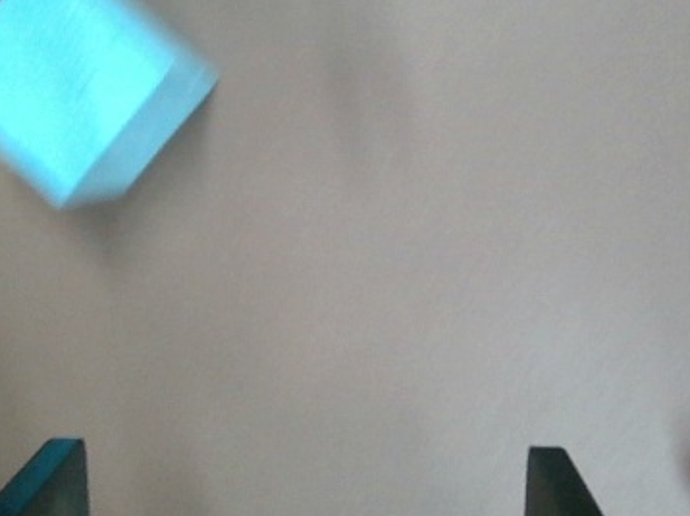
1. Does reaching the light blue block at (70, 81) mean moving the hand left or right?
Left
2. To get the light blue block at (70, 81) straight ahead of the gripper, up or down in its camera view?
Up
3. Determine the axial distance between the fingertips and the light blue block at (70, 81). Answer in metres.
0.09 meters
